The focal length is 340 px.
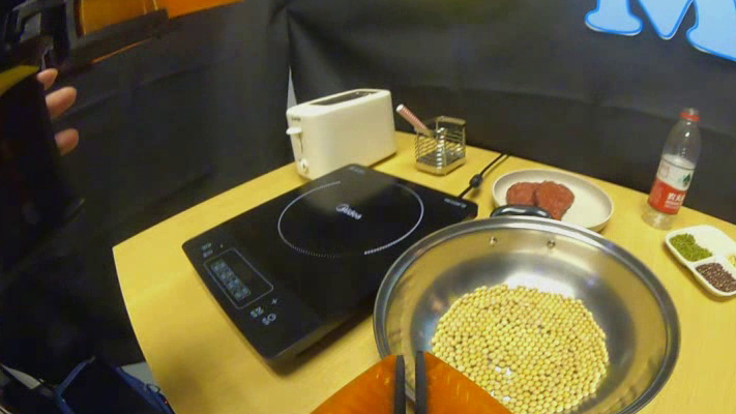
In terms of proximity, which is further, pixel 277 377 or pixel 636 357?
pixel 277 377

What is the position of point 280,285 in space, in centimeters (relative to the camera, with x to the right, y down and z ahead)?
(-8.9, 8.7, 31.6)

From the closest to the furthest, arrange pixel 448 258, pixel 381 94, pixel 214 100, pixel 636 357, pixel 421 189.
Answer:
pixel 636 357 → pixel 448 258 → pixel 421 189 → pixel 381 94 → pixel 214 100

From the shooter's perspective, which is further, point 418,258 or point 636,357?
point 418,258

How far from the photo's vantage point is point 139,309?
1.137 feet

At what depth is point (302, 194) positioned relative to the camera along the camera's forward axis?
485 mm

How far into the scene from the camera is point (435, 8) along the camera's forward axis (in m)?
0.652

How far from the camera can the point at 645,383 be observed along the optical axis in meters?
0.147

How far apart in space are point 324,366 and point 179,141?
3.232ft

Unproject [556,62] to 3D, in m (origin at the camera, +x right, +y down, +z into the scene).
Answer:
(0.377, -0.347, 0.545)

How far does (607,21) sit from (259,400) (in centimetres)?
84.4

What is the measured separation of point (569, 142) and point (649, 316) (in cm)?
51.7

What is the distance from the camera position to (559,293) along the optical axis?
300 mm

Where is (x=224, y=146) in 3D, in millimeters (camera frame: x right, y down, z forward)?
(-499, -238, 1055)

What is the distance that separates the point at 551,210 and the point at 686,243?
245mm

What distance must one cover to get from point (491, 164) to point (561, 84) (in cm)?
25.4

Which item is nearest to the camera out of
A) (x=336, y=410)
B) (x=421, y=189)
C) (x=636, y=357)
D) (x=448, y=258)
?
(x=336, y=410)

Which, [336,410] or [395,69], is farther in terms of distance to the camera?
[395,69]

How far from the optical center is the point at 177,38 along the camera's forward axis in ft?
2.745

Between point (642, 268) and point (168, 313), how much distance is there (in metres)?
0.539

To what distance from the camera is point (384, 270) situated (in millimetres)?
330

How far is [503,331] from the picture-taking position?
279 millimetres

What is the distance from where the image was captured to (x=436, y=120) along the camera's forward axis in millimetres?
691
